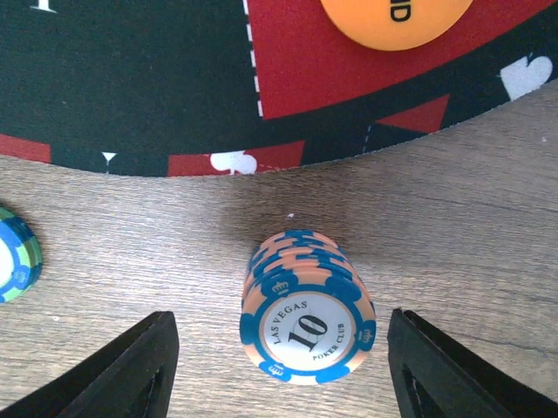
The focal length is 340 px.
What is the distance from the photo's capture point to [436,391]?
2.71 inches

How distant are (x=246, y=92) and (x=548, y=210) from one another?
0.375 feet

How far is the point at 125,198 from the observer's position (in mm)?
123

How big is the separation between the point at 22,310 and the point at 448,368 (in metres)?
0.16

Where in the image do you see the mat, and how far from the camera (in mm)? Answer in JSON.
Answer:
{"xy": [131, 96], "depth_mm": 110}

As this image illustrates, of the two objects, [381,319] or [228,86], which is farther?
[381,319]

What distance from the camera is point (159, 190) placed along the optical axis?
12.2 cm

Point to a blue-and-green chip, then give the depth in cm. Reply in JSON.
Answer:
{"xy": [13, 261], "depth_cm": 12.5}

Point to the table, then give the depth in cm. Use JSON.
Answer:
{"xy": [488, 252], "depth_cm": 12.6}

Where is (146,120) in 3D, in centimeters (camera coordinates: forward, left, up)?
(11.2, 4.3, 2.9)

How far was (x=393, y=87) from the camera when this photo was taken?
0.11 meters

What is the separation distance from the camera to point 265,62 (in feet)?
0.35

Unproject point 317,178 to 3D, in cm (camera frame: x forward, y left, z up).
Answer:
(11.9, -1.4, 1.1)

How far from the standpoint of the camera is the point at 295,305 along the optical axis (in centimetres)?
9.4

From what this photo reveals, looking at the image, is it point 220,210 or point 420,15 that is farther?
point 220,210

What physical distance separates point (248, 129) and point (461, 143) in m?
0.07

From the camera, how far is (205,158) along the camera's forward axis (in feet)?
0.38

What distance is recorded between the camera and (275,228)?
0.411 ft

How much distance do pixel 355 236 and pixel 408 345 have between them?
5.0 cm

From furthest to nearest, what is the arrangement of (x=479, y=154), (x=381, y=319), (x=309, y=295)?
1. (x=381, y=319)
2. (x=479, y=154)
3. (x=309, y=295)

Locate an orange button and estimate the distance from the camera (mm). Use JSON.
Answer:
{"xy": [397, 17], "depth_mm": 97}
